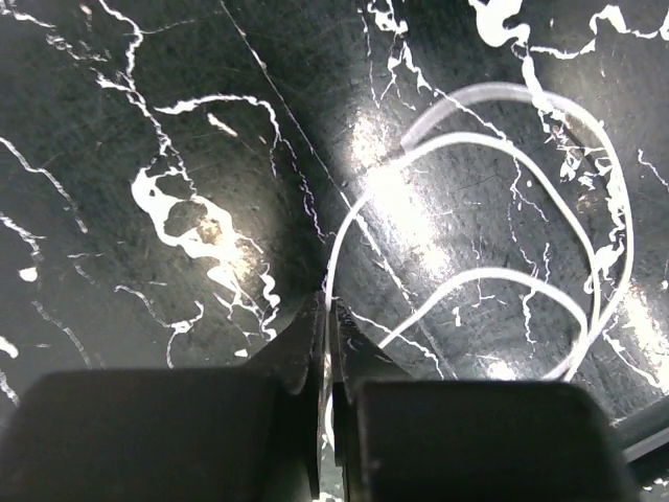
From this vantage point, how far off is the black marble table at (x=106, y=315), in mm? Roughly is fine. Answer in a sentence. Answer: I'd say 155 millimetres.
distance from camera to the point at (x=489, y=269), in mm? Roughly is fine. Tell me briefly. Answer: Around 159 millimetres.
Less than 60 millimetres between the lens and the point at (x=556, y=60)? (Y/N) Answer: N
Between the point at (x=453, y=327) and the point at (x=95, y=202), which is nearer the lens? Tell me briefly. Answer: The point at (x=95, y=202), it seems.
